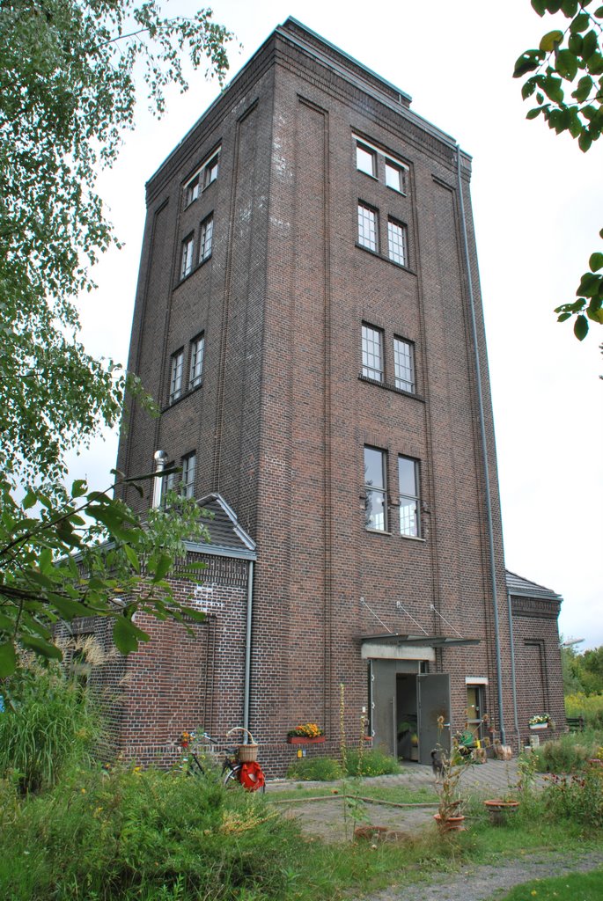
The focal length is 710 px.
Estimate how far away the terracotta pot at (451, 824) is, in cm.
815.6
